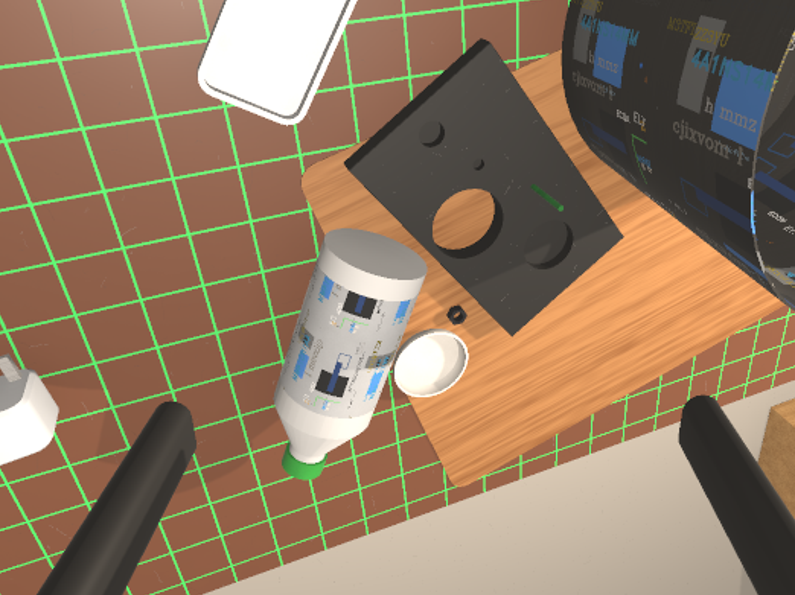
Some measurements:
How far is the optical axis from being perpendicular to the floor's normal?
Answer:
approx. 54°
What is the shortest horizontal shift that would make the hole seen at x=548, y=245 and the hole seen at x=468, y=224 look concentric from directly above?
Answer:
approx. 7.1 cm
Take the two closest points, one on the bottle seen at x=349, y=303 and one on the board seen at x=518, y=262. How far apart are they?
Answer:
approx. 0.7 cm
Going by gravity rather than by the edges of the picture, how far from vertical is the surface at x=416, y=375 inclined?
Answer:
approx. 90°
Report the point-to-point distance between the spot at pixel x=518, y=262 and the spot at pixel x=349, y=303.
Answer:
approx. 14.8 cm
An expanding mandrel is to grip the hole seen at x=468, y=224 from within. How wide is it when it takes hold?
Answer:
approx. 5.3 cm
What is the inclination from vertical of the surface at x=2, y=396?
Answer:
approx. 1°
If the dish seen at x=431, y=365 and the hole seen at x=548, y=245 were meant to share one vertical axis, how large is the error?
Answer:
approx. 12.8 cm
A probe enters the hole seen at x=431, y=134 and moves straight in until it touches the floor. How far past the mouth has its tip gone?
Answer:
approx. 0.8 cm
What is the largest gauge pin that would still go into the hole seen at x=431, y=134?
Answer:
approx. 1.7 cm
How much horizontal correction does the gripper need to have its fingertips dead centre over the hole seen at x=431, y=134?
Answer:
approx. 10.2 cm
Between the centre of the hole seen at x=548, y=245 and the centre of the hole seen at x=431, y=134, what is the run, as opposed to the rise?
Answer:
approx. 13.4 cm
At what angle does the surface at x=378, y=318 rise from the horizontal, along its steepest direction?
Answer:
approx. 2°
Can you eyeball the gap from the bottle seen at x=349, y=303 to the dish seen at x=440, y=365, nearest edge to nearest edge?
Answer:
approx. 2.4 cm
